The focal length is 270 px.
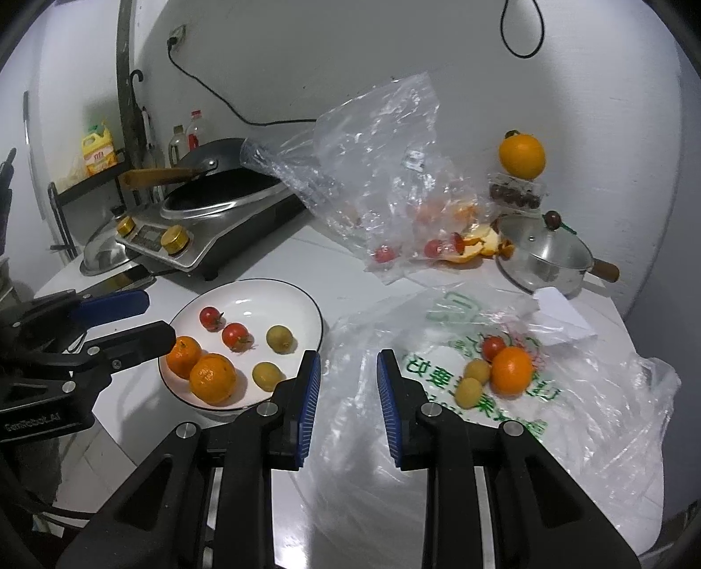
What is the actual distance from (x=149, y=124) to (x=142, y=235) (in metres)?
0.788

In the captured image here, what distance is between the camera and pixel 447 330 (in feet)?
0.854

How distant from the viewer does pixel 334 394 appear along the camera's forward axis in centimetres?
22.2

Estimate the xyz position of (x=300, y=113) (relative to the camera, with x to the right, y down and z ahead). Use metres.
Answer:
(-0.127, -0.440, 0.594)

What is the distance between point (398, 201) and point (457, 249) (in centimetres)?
11.1

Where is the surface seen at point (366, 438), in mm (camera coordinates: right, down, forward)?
(13, 121, 191)

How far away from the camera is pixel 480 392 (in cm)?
19.8

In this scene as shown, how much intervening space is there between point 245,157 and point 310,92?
0.274 metres

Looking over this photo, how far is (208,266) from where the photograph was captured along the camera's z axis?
353mm

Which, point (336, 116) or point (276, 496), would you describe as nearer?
point (276, 496)

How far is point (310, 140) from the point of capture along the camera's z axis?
19.39 inches

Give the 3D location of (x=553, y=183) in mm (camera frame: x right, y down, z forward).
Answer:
(472, -235, 475)

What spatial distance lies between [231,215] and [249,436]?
36.3 cm

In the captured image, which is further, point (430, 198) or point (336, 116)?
point (430, 198)

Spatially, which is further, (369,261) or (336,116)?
(369,261)

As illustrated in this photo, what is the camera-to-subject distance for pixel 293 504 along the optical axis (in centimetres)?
14.6

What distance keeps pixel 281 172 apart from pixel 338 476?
446mm

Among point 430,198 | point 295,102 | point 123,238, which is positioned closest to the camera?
point 430,198

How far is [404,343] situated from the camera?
0.868 ft

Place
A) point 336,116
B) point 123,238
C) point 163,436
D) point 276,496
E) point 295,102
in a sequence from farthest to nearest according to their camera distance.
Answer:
point 295,102 > point 123,238 > point 336,116 > point 163,436 > point 276,496

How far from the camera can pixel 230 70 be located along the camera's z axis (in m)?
0.555

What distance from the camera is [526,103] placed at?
401 millimetres

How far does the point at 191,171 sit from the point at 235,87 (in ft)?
1.324
